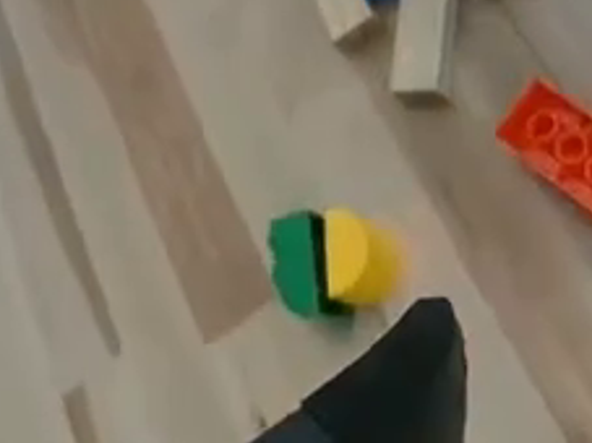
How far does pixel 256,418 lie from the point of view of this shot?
0.410 metres or so.
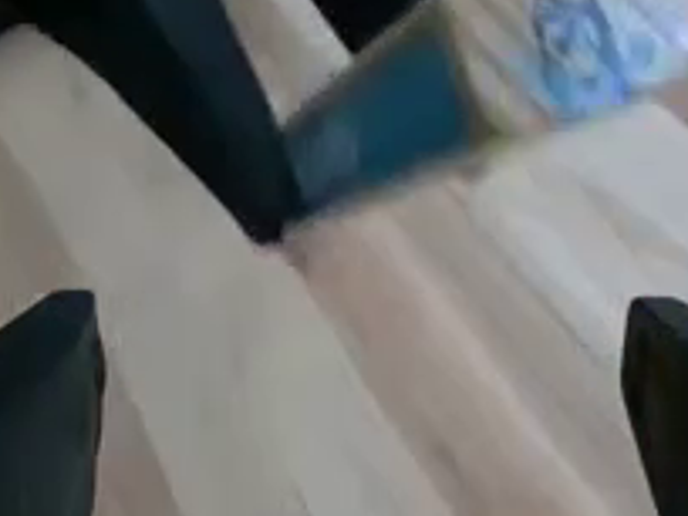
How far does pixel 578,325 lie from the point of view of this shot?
0.436 metres or so.
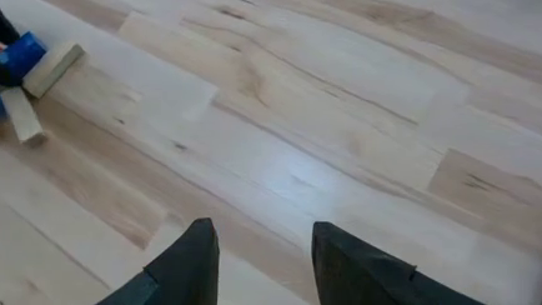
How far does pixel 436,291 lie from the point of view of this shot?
0.070 metres or so.
